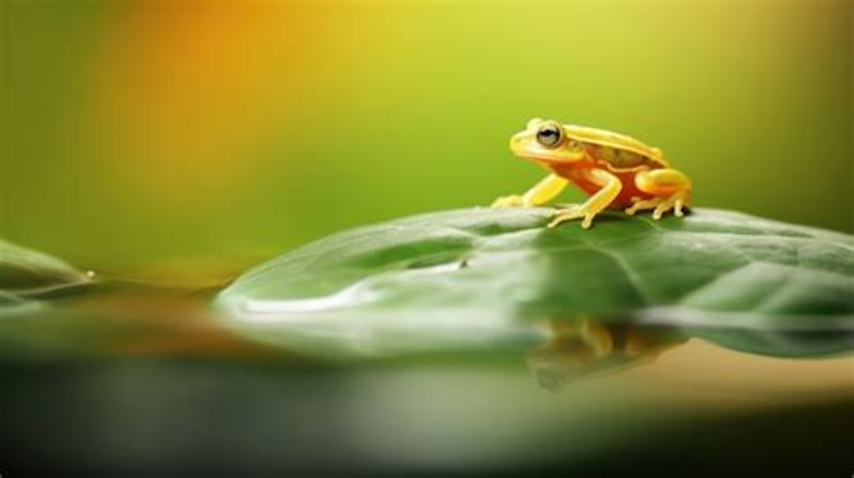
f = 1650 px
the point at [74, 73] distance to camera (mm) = 304
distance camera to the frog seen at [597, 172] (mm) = 274
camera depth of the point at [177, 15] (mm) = 300
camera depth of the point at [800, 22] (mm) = 302
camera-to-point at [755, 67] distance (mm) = 306
